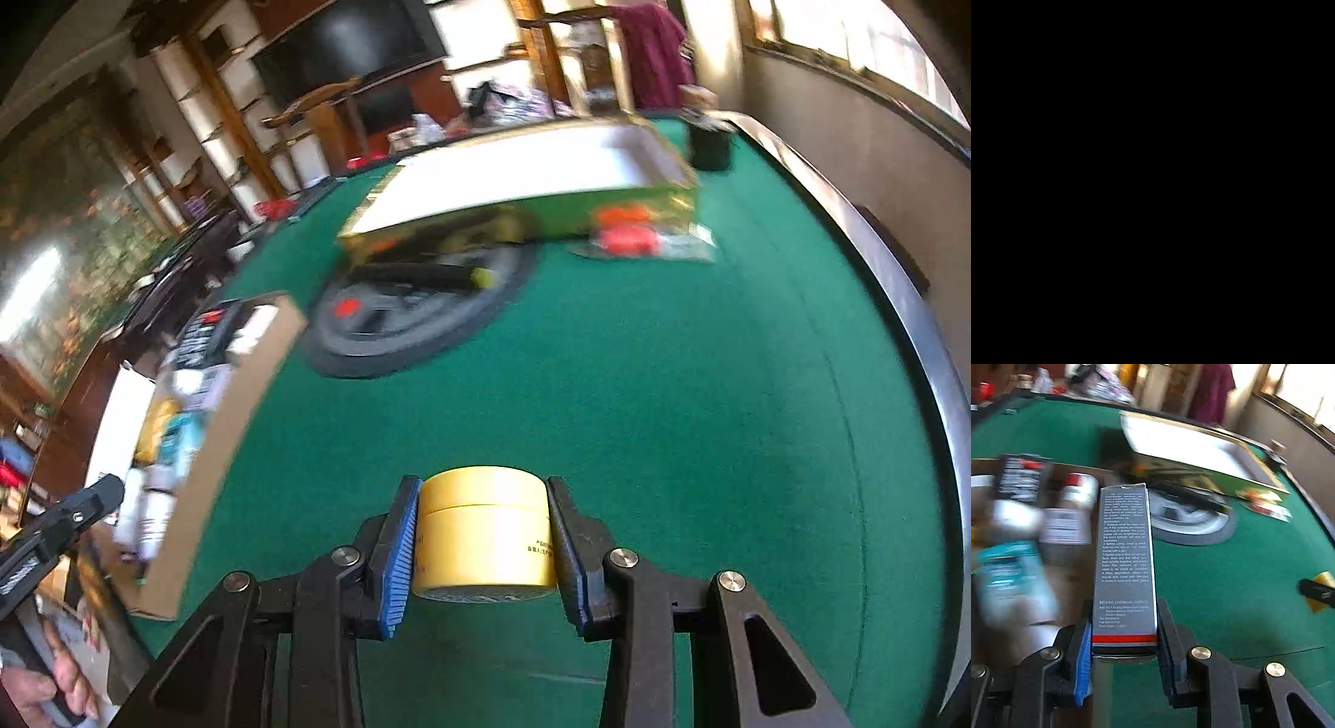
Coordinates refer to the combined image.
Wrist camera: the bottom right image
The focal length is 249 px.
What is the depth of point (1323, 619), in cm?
26.7
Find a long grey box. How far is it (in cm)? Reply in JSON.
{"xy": [1125, 568], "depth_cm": 11.6}
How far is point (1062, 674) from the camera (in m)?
0.072
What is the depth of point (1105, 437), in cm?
48.9
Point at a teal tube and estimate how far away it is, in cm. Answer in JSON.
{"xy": [1008, 580], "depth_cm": 19.2}
